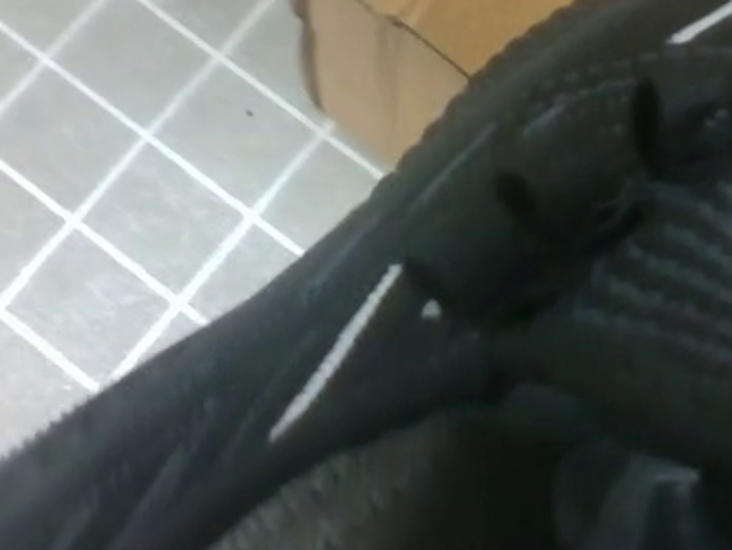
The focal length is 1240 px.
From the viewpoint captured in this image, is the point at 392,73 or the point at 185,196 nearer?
the point at 392,73

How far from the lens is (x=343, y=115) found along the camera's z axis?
0.420 meters

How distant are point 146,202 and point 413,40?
15.6cm

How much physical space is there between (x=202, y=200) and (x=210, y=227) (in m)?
0.010

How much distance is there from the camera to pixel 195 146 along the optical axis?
17.33 inches

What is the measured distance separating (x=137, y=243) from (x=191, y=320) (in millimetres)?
33

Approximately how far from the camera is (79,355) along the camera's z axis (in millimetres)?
424

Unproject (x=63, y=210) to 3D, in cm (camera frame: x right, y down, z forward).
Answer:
(-10.5, -2.2, 43.6)

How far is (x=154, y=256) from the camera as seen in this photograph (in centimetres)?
43.1

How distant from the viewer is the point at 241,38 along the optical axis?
45.0cm

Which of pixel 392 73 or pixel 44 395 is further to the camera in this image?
pixel 44 395

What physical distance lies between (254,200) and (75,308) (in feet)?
0.232

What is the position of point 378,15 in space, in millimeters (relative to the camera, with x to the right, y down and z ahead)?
(3, -66, 315)

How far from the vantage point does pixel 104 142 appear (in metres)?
0.441

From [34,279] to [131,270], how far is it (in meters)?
0.033

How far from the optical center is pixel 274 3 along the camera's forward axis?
1.484ft

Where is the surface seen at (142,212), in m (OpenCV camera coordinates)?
(-0.078, -0.022, 0.435)

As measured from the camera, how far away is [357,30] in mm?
333

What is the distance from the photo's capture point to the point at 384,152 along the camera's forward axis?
0.425m

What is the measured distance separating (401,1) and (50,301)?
15.8 cm
